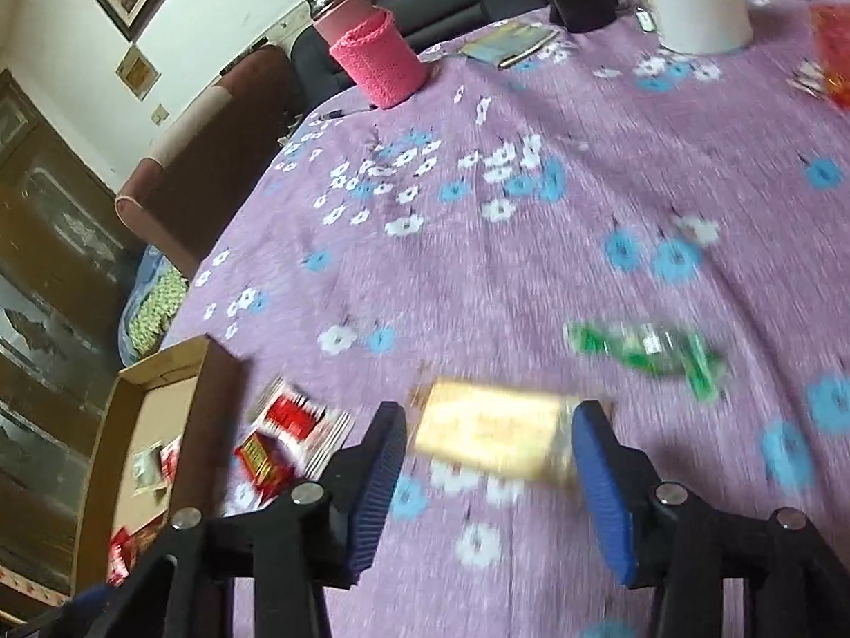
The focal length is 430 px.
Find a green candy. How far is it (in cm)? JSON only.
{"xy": [645, 350], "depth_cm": 15.0}
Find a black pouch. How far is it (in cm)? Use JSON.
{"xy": [579, 2], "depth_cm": 34.8}
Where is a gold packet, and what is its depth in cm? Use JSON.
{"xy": [493, 435], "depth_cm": 16.4}
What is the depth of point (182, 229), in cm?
111.5
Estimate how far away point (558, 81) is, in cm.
32.1
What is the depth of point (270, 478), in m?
0.196
